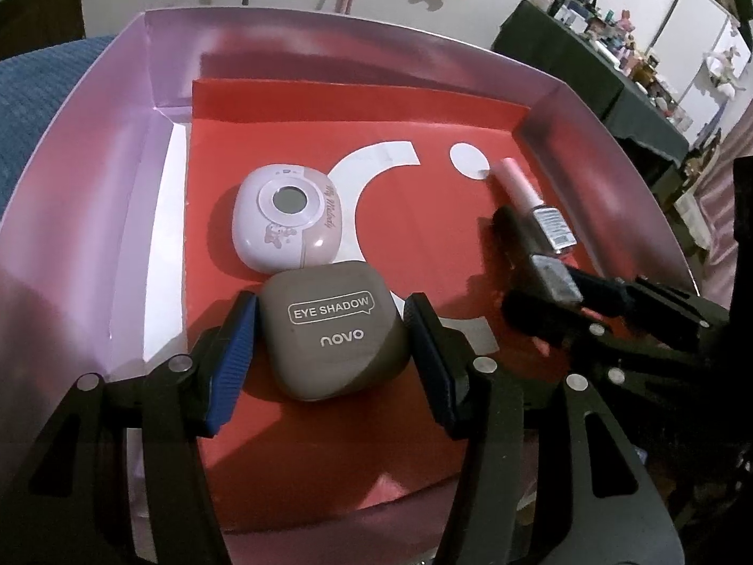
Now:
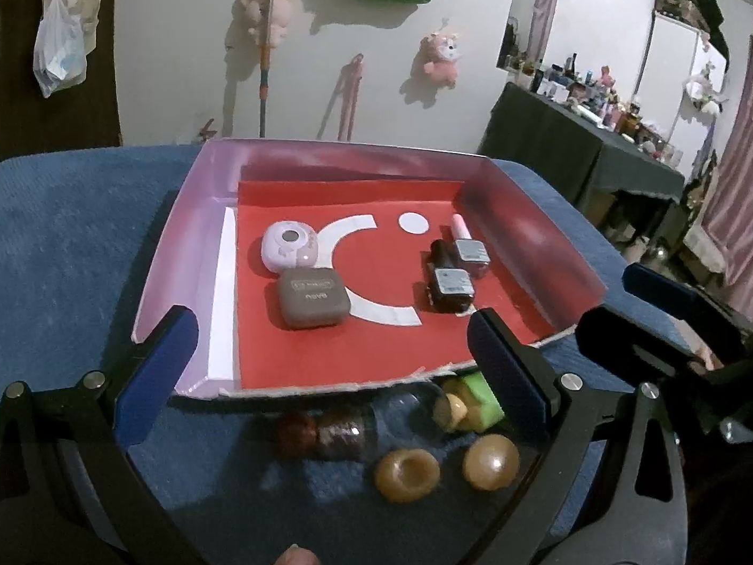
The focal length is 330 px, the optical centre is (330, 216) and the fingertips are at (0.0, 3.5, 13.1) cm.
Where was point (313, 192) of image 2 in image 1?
[314, 98]
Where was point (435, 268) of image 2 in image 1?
[530, 256]
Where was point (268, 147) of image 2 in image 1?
[241, 23]
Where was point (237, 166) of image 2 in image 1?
[194, 54]
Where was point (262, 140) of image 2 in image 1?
[232, 11]
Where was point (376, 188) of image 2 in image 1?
[411, 100]
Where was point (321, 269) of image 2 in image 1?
[347, 267]
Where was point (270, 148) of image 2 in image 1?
[244, 24]
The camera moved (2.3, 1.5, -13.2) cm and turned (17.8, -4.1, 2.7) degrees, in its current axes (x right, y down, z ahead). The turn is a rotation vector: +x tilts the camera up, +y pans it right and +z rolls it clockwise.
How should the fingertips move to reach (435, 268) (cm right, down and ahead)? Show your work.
In image 1: (530, 256)
Lens distortion: large, but it mostly cancels out here
Corrected for the turn = (530, 256) rotated by (-17.8, 4.1, -2.7) degrees = (589, 361)
Parallax in x = 589 − 435 = 154 px
Pixels from centre = 589 − 330 = 259 px
Depth = (focal length × move right − pixels from centre × move ahead) ÷ parallax = (330 × 2.3 − 259 × (-13.2)) ÷ 154 = (759 − (-3418.8)) ÷ 154 = 4177.8 ÷ 154 = 27.1 cm
Right of the camera ≈ 9.1 cm
Down from the camera ≈ 4.5 cm
From the fingertips = (right, down, depth) − fingertips = (9.1, 4.5, 27.1) − (0.0, 3.5, 13.1) = (9.1, 1.0, 14.0) cm
Between the fingers? no
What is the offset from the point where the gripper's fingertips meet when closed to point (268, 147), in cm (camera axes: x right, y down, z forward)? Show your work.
In image 1: (241, 23)
Lens distortion: too large to triangulate
Estimated depth ≈ 31.1 cm
Right of the camera ≈ -6.0 cm
Down from the camera ≈ -6.7 cm
From the fingertips = (right, down, depth) − fingertips = (-6.0, -6.7, 31.1) − (0.0, 3.5, 13.1) = (-6.0, -10.2, 18.0) cm
Between the fingers? no
